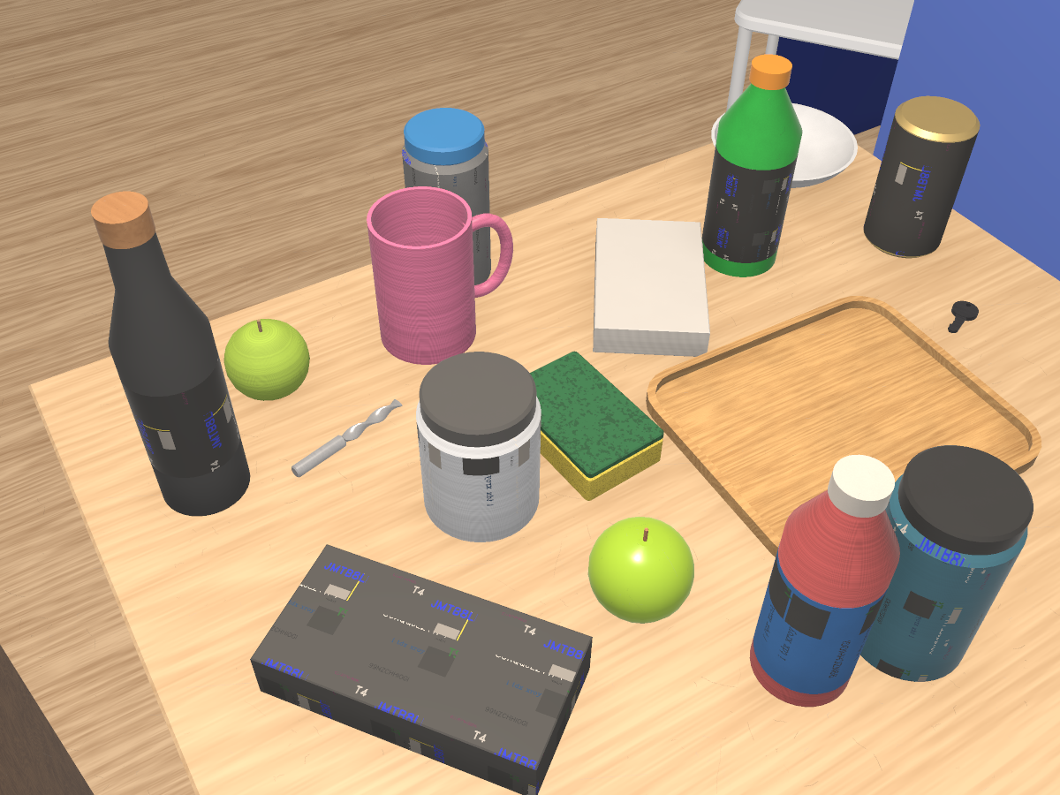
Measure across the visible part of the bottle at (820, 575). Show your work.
True size ~ 5.8 cm
Endpoints: (776, 558), (882, 601)
Apparent size = sqrt((882 - 776)**2 + (601 - 558)**2) = 114 px
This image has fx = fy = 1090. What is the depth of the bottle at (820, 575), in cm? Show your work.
Distance = focal length * true size / apparent size = 1090 * 5.8 / 114 = 55.5 cm
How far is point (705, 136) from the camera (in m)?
2.715
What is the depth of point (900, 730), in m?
0.630
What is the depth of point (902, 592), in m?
0.599
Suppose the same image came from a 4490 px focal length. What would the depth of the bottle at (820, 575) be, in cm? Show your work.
Distance = focal length * true size / apparent size = 4490 * 5.8 / 114 = 228.4 cm
